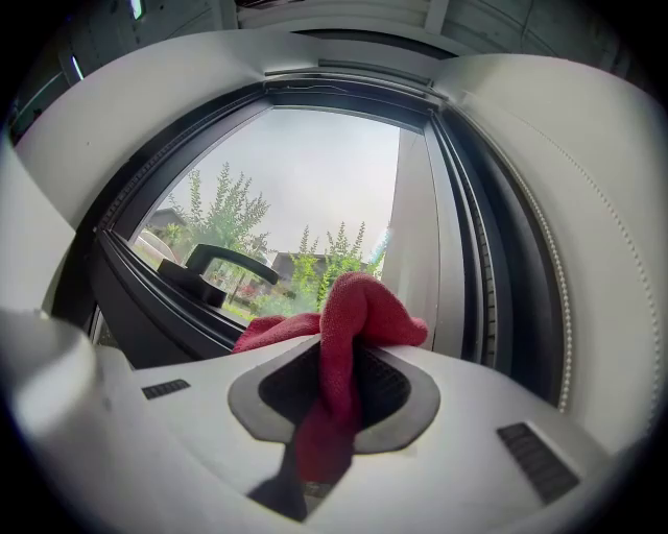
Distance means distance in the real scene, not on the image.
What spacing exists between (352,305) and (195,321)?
0.128m

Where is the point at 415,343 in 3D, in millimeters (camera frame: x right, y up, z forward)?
(54, -55, 94)

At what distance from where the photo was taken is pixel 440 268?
20.7cm

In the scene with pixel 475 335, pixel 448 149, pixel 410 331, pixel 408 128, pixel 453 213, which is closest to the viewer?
pixel 410 331

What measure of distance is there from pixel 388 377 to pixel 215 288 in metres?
0.179

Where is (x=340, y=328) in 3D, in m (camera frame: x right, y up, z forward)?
(0.003, -0.040, 0.093)

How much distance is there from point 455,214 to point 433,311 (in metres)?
0.147

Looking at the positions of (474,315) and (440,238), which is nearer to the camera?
(474,315)

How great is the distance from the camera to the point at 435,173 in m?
0.293

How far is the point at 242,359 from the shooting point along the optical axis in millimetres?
62

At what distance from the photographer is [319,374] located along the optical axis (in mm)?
87

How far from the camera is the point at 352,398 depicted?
0.083 metres

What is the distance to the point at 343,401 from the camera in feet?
0.260

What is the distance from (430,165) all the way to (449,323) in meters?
0.391

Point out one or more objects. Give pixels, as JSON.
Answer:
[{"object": "frame rail", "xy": [147, 304]}]

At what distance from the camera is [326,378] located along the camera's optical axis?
0.276ft

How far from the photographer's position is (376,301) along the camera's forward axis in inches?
3.89

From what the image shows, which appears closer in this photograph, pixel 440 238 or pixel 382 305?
pixel 382 305
